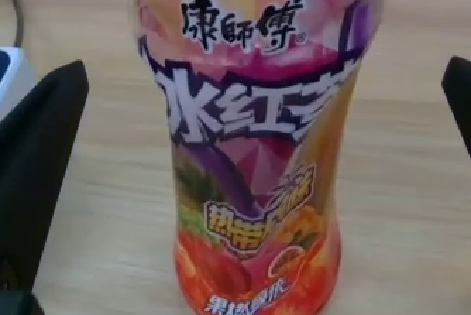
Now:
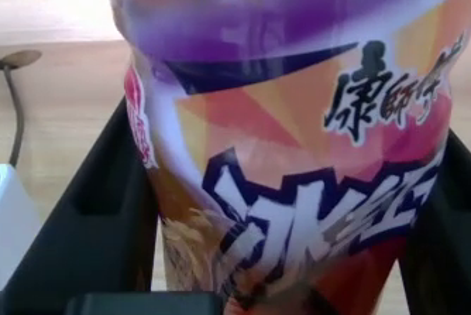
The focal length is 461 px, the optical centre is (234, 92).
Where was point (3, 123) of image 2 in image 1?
[2, 20]
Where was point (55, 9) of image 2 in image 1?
out of view
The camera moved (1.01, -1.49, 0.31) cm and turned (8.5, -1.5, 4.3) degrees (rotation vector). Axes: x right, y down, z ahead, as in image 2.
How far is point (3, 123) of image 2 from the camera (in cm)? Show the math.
In image 1: (2, 20)
Lens distortion: small
With the camera's turn undone = (2, 20) rotated by (-8.5, 1.5, -4.3) degrees = (17, 106)
Shift in y = 106 − 123 = -17 px
Pixels from centre = 106 − 92 = 14 px
Depth = (focal length × move down − pixels from centre × move ahead) ÷ shift = (461 × (-1.49) − 14 × 0.31) ÷ (-17) = (-686.89 − 4.34) ÷ (-17) = -691.23 ÷ (-17) = 40.7 cm
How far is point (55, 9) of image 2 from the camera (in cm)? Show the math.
In image 1: out of view, so can't triangulate
Depth by eye ≈ 50.8 cm
